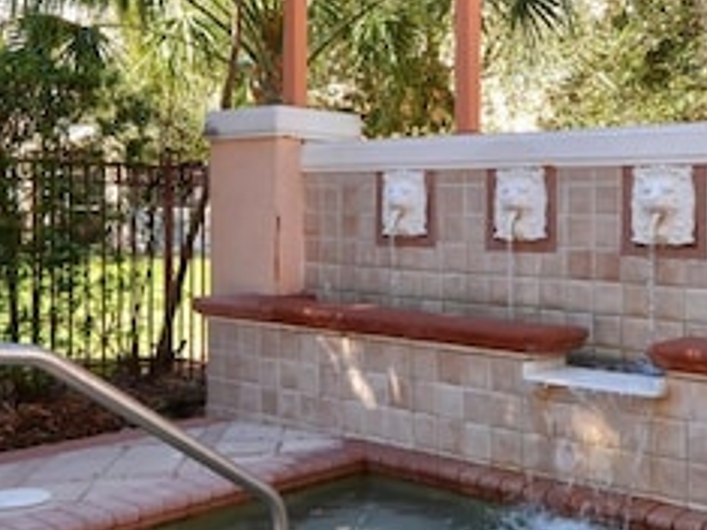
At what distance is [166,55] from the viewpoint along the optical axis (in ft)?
33.4

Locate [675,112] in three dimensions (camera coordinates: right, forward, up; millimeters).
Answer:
(4001, 12738, 1879)

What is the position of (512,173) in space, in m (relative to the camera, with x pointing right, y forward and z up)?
(0.81, 5.21, 0.46)

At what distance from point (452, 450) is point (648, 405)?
3.83 feet

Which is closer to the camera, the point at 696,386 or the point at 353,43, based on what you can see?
the point at 696,386

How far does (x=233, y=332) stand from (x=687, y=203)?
9.87 ft

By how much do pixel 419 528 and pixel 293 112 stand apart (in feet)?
9.40

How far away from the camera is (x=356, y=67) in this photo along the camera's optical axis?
12.1 meters

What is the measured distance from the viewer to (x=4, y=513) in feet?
14.5

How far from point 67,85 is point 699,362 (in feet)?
15.6

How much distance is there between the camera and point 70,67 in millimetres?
7499

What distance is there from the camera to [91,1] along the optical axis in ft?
26.5

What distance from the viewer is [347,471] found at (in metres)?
5.27

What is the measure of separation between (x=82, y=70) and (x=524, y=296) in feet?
12.3

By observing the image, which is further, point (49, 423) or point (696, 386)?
point (49, 423)

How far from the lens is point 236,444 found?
5.68 metres

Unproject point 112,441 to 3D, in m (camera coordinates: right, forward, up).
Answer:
(-1.33, 5.90, -0.98)

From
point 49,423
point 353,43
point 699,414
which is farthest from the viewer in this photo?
point 353,43

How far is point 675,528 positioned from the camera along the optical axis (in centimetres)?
409

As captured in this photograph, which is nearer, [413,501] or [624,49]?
[413,501]

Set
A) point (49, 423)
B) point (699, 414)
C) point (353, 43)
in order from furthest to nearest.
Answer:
point (353, 43) → point (49, 423) → point (699, 414)

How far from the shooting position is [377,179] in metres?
6.01

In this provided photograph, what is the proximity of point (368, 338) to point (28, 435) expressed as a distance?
6.84 feet
